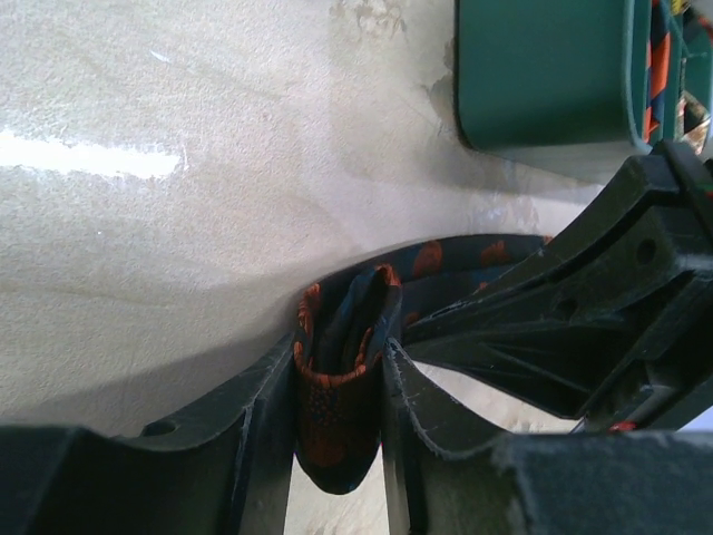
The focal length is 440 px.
left/right distance from the fingertips to the fabric located at [362, 305]
Answer:
0.8 centimetres right
